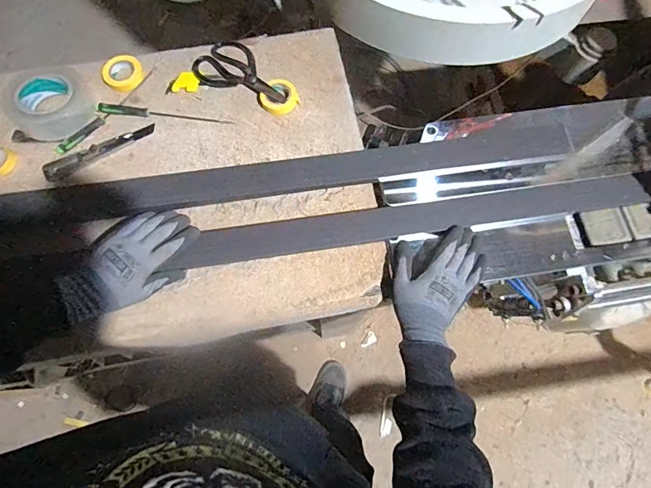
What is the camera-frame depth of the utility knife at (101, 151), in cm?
67.9
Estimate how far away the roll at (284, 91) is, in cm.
69.8
